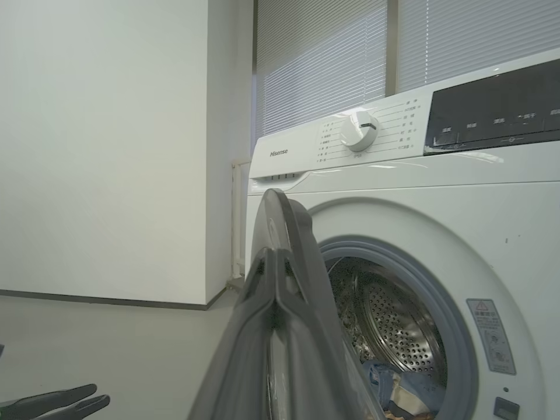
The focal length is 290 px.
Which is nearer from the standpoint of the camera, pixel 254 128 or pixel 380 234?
pixel 380 234

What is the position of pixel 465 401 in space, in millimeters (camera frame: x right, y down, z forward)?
(213, 219, 326)

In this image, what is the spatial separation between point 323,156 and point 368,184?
0.102 metres

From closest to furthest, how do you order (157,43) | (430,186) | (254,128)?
(430,186), (157,43), (254,128)

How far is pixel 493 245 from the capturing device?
11.87 inches

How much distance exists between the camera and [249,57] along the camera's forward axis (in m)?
1.952

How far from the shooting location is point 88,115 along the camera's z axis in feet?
5.243

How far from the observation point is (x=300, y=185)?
50.5cm

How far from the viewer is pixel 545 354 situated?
272 millimetres

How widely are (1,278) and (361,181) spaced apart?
2258mm

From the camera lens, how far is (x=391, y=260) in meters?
0.393

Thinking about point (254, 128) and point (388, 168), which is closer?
point (388, 168)

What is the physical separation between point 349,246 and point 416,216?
0.116m

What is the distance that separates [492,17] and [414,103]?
94.6cm

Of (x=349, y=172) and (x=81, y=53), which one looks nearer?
(x=349, y=172)

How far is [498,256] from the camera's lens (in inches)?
11.75

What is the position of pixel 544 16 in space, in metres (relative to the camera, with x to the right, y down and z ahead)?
(0.854, -0.624, 0.897)

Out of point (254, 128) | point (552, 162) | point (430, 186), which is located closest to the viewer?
point (552, 162)

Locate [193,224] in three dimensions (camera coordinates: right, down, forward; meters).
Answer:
(-0.479, 0.081, 1.559)

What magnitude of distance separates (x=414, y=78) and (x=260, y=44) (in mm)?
1206

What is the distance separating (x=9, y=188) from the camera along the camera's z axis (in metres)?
1.634

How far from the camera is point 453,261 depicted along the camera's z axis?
1.107 ft

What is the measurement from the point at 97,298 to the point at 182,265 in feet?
1.900
